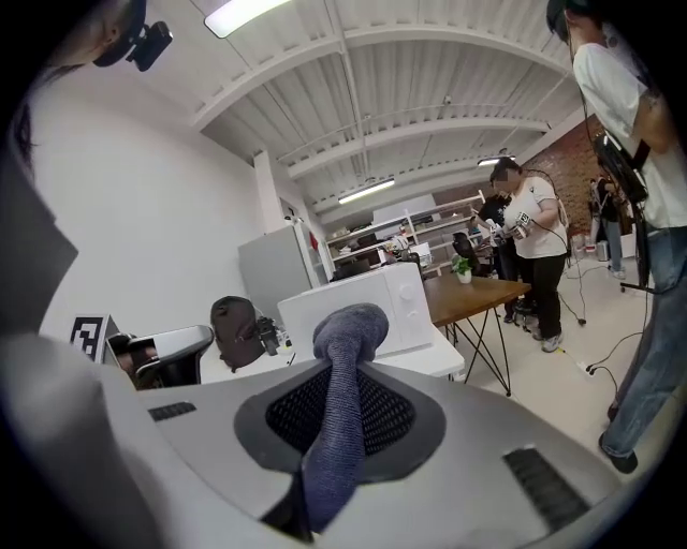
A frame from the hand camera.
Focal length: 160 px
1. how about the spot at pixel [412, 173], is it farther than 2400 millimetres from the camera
Yes
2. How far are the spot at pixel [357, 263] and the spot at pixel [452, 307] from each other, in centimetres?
271 centimetres
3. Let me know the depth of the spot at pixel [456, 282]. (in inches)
42 inches
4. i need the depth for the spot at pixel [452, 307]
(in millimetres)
692 millimetres
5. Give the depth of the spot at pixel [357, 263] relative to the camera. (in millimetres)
3365 millimetres
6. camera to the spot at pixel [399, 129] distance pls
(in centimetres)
185 centimetres
